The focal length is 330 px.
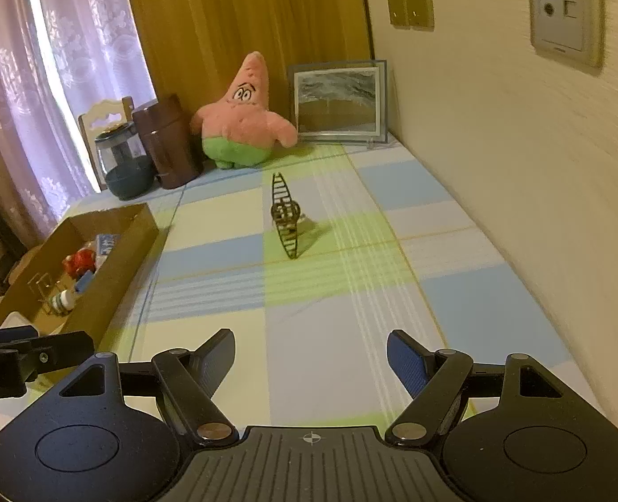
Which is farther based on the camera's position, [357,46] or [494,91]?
[357,46]

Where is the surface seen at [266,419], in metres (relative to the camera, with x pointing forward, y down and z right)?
(0.264, 0.147, -0.037)

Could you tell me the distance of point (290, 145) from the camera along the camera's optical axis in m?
0.640

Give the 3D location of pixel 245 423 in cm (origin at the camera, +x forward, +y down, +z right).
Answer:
(26.3, 15.3, -5.6)

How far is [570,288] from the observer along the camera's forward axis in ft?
0.797

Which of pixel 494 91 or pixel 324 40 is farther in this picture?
pixel 324 40

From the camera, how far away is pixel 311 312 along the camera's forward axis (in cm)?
35.3

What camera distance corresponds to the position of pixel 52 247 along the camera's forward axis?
489 millimetres

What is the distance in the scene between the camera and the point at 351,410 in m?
0.259

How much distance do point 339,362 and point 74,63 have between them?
5.880 ft

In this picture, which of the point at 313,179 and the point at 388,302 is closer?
the point at 388,302

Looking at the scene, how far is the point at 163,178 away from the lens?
0.671 metres

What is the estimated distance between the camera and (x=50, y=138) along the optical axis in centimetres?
132.8

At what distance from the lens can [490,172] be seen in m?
0.356

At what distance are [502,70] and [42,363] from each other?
1.451 feet

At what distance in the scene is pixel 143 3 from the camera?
50.3 centimetres

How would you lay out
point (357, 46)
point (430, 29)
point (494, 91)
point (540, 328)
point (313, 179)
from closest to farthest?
point (540, 328), point (494, 91), point (430, 29), point (313, 179), point (357, 46)

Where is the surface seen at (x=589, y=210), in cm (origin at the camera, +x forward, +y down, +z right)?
(20.2, -3.5, 23.3)

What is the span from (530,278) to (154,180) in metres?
0.782

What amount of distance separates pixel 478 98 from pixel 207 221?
0.450m

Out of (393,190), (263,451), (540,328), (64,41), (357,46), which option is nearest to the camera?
(263,451)

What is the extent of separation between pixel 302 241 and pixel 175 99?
0.431m

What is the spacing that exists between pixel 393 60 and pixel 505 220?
16.08 inches
